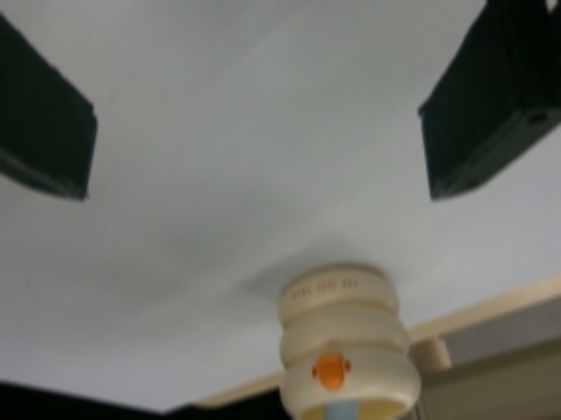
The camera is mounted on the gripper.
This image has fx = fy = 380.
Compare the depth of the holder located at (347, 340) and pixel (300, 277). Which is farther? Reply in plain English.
Given the holder located at (347, 340) and pixel (300, 277), the farther one from the lens is pixel (300, 277).
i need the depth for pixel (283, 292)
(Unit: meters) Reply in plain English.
Seen from the camera, pixel (283, 292) lies at a depth of 0.341 m.
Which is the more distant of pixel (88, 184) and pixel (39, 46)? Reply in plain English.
Of pixel (88, 184) and pixel (39, 46), the one with the larger depth is pixel (88, 184).
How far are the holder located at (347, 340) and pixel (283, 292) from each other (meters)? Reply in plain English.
The holder located at (347, 340) and pixel (283, 292) sit about 0.090 m from each other.
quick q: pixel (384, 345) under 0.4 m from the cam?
Yes.
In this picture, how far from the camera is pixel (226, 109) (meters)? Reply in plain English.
The depth of pixel (226, 109) is 0.201 m.
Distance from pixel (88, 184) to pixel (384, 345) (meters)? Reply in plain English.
As the crow flies, pixel (384, 345) to pixel (88, 184) is 0.226 m.
